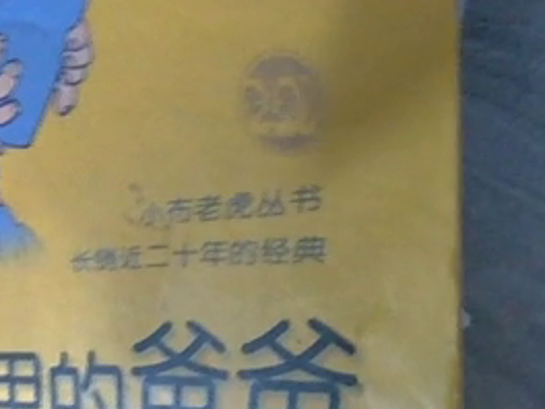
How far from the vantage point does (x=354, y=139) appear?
88 mm

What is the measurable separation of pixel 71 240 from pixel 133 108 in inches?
0.82

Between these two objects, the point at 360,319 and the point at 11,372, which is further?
the point at 11,372

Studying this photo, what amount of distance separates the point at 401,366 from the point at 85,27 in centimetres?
5.4

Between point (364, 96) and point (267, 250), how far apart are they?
2.1 cm

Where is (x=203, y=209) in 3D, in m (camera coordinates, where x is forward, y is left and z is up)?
(0.096, 0.008, -0.001)

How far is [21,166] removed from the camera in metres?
0.103

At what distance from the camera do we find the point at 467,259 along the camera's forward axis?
9.6cm

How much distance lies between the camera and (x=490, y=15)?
3.45 inches

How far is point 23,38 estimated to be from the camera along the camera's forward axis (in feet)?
0.322

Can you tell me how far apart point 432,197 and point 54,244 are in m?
0.049

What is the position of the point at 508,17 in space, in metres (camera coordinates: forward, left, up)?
(0.087, -0.025, 0.020)

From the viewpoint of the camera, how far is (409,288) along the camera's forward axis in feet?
0.299

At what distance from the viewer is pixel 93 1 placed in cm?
9.3

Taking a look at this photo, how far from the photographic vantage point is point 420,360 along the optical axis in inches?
3.65

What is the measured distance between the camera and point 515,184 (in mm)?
92

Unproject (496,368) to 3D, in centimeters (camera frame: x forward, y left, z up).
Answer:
(9.8, -2.7, -2.0)
